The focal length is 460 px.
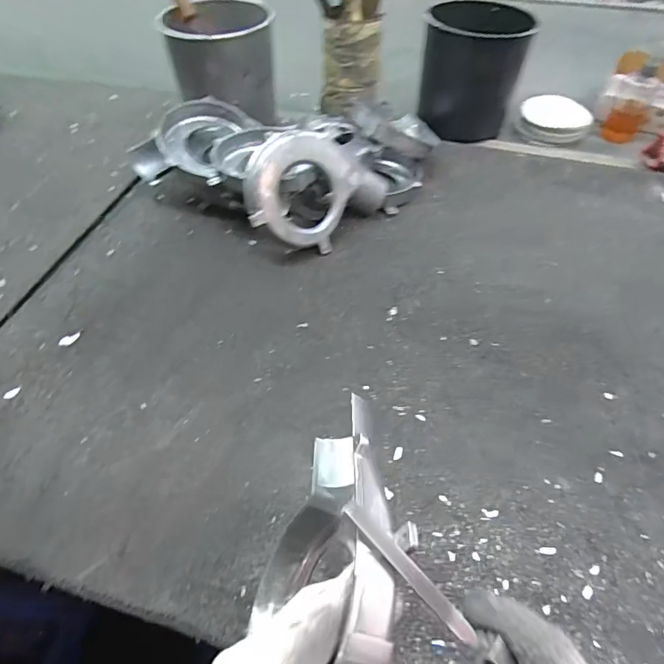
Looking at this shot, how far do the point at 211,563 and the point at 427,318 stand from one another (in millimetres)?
349

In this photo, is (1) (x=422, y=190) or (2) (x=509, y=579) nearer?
(2) (x=509, y=579)

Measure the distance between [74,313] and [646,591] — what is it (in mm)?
650

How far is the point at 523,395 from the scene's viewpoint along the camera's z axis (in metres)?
0.495

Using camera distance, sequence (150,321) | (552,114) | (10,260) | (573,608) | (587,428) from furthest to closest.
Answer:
(552,114) → (10,260) → (150,321) → (587,428) → (573,608)

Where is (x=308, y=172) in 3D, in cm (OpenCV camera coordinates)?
(-3.1, -21.0, 60.9)

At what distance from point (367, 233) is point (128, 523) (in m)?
0.465

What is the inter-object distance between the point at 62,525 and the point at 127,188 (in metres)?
0.525

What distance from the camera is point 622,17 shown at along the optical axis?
1.273 meters

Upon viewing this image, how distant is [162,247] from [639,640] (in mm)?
665

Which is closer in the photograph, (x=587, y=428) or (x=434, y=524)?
(x=434, y=524)

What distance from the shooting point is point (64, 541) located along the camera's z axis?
0.402 metres

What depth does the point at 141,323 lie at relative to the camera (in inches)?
21.90

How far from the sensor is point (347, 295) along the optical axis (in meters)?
0.589

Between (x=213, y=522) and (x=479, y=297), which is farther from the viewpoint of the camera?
(x=479, y=297)

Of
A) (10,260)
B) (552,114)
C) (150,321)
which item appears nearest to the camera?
(150,321)

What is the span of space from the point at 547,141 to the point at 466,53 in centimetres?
22.3

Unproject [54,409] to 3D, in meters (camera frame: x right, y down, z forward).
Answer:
(-0.290, 0.080, 0.483)

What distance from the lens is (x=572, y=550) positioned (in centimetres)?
39.8

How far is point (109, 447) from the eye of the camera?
0.455 meters

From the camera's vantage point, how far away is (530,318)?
1.844 feet

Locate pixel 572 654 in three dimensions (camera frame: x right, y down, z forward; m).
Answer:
(0.114, 0.154, 0.221)

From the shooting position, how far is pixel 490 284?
59.6 cm
